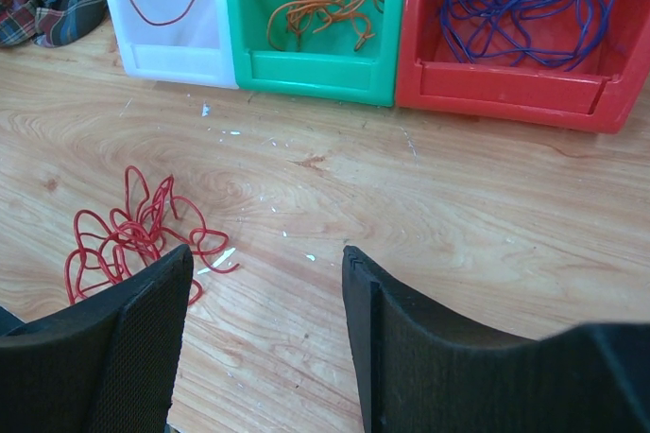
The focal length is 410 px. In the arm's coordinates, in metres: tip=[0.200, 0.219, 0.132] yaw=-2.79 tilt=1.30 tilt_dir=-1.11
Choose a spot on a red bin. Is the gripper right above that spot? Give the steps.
Red bin: at (581, 99)
Where the gripper would land: (342, 308)
Offset right in the image ≈ 0.142 m
Offset up in the image ≈ 0.095 m
Image right, in the arm's axes = (cos(yaw), sin(yaw)) = (cos(-2.79), sin(-2.79)) = (-0.939, -0.344)
Image up, in the arm's axes = (-sin(yaw), cos(yaw)) = (0.344, -0.939)
Move = offset right × image right + offset up × image up = 0.142 × (-0.939, -0.344) + 0.095 × (0.344, -0.939) = (-0.101, -0.138) m
New position = tip + move = (0.200, 0.219) + (-0.101, -0.138) = (0.099, 0.081) m
Distance to move = √((-0.101)² + (-0.138)²) = 0.171 m
Lined up (within 0.02 m)? 0.171 ≥ 0.02, so no
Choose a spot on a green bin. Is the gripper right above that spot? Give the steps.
Green bin: at (325, 71)
Where the gripper would land: (342, 308)
Offset right in the image ≈ 0.007 m, ignoring height (the point only appears left of the landing spot because of the viewpoint)
Offset up in the image ≈ 0.149 m
Image right, in the arm's axes = (cos(yaw), sin(yaw)) = (cos(-2.79), sin(-2.79)) = (-0.939, -0.344)
Image up, in the arm's axes = (-sin(yaw), cos(yaw)) = (0.344, -0.939)
Move = offset right × image right + offset up × image up = 0.007 × (-0.939, -0.344) + 0.149 × (0.344, -0.939) = (0.045, -0.142) m
New position = tip + move = (0.200, 0.219) + (0.045, -0.142) = (0.245, 0.077) m
Distance to move = √(0.045² + (-0.142)²) = 0.149 m
Lined up (within 0.02 m)? 0.149 ≥ 0.02, so no
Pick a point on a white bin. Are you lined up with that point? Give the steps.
White bin: at (178, 52)
Where the gripper would land: (342, 308)
Offset right in the image ≈ -0.112 m
Offset up in the image ≈ 0.199 m
Image right, in the arm's axes = (cos(yaw), sin(yaw)) = (cos(-2.79), sin(-2.79)) = (-0.939, -0.344)
Image up, in the arm's axes = (-sin(yaw), cos(yaw)) = (0.344, -0.939)
Move = offset right × image right + offset up × image up = -0.112 × (-0.939, -0.344) + 0.199 × (0.344, -0.939) = (0.174, -0.148) m
New position = tip + move = (0.200, 0.219) + (0.174, -0.148) = (0.374, 0.071) m
Distance to move = √(0.174² + (-0.148)²) = 0.228 m
Lined up (within 0.02 m)? 0.228 ≥ 0.02, so no
